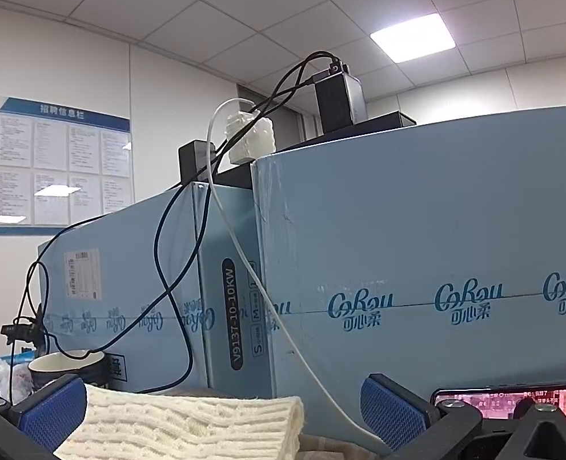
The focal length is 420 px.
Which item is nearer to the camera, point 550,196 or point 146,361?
point 550,196

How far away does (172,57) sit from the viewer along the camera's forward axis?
313.0 centimetres

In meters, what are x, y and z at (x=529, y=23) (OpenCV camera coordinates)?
(2.071, -1.719, 2.775)

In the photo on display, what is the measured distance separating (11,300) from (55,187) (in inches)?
27.58

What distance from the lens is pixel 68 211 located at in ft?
7.308

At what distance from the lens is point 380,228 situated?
0.333 meters

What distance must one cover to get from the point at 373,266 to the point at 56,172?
2338 millimetres

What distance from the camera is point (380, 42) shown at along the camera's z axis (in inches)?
125.97

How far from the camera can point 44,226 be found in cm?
208.9

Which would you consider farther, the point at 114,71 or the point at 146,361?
the point at 114,71

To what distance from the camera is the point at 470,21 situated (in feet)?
9.332

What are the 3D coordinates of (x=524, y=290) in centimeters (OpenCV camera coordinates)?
(18.3, 3.9, 28.1)

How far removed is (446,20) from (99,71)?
258.1 cm

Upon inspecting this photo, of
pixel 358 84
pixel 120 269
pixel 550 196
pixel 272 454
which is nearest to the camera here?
pixel 272 454

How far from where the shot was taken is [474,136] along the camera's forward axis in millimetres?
305

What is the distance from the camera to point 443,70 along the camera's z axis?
370.7 centimetres

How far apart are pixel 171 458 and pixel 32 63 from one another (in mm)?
2635

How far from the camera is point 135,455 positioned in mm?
254

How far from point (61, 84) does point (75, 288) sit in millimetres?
2217

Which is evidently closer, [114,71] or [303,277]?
[303,277]

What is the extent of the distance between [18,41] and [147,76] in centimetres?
101.7

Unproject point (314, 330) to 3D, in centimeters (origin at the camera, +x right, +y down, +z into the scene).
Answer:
(2.8, 8.2, 34.8)

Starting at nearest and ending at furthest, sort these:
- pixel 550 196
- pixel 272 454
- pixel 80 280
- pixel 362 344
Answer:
pixel 272 454, pixel 550 196, pixel 362 344, pixel 80 280
